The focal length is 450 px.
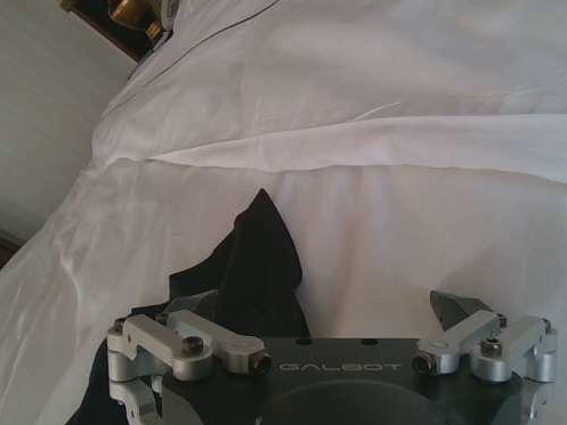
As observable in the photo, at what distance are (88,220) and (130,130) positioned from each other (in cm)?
18.8

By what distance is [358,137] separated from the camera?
0.274 metres

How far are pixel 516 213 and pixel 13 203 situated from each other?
3515mm

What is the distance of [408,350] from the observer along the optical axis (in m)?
0.129

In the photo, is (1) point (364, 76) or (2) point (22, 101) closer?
(1) point (364, 76)

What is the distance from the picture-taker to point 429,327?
8.57 inches

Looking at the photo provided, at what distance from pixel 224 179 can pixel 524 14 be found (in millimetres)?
319

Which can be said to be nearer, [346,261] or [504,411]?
[504,411]

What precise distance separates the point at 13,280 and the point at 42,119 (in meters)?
2.364

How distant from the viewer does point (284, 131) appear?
0.344 m

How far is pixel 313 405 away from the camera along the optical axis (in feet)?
0.329

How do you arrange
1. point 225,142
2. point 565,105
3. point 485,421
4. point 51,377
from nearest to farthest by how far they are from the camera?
1. point 485,421
2. point 565,105
3. point 225,142
4. point 51,377

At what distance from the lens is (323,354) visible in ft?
0.418

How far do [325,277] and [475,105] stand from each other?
0.136 m

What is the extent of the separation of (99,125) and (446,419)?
1410mm

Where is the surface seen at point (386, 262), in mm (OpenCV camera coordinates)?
(59, 29, 253)

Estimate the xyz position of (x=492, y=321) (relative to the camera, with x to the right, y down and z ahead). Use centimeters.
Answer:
(6.8, 3.6, 14.3)

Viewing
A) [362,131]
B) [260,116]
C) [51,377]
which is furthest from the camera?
[51,377]

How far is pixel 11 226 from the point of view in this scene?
3.134 m

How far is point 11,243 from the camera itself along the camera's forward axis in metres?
2.747

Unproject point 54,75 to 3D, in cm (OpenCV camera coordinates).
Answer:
(-162.1, -97.2, 319.0)

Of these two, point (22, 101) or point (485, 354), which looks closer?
point (485, 354)

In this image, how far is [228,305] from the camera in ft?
1.099
